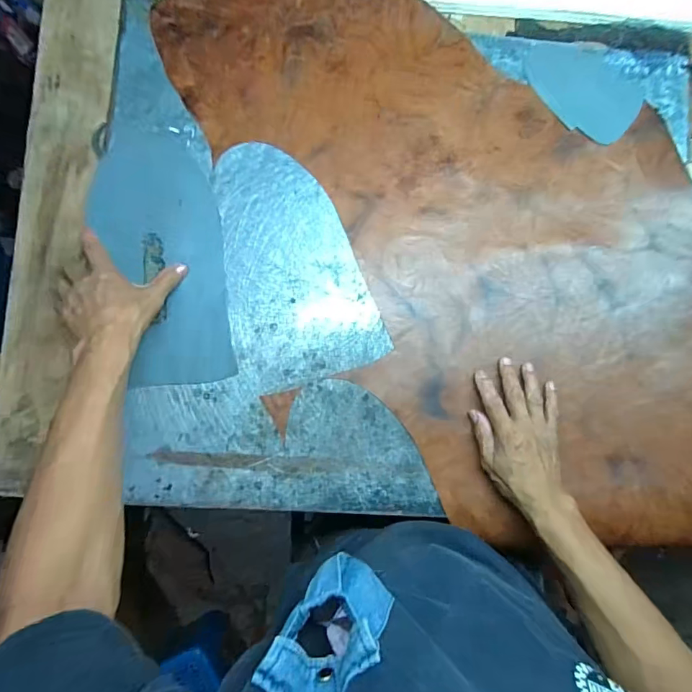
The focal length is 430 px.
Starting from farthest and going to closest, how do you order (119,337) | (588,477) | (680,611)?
1. (680,611)
2. (588,477)
3. (119,337)

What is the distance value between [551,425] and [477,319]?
0.154m

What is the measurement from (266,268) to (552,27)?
0.514 metres

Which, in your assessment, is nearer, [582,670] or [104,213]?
[582,670]

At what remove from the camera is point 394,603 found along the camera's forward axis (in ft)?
1.032

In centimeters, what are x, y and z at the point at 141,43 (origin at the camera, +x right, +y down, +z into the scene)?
(-25.3, -38.2, 57.8)

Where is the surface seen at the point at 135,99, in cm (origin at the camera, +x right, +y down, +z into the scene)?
(-25.7, -30.7, 57.3)

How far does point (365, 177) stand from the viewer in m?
0.552

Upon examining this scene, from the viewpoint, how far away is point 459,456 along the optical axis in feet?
1.660

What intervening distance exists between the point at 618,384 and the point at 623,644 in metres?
0.277

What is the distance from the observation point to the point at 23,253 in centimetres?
55.9

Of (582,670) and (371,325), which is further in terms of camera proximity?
(371,325)

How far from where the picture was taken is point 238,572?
4.677 feet

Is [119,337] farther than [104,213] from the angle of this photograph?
No

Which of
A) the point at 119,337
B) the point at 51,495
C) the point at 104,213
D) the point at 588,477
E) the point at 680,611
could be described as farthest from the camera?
the point at 680,611

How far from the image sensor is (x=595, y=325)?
518 millimetres

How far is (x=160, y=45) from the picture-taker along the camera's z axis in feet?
1.884

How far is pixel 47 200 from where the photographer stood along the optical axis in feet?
1.863

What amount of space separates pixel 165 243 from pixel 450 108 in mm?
397

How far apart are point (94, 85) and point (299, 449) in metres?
0.514

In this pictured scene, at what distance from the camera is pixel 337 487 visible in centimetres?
51.8

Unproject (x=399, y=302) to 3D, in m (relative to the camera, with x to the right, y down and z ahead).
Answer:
(0.069, -0.053, 0.532)

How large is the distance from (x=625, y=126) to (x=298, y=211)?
44.3 centimetres
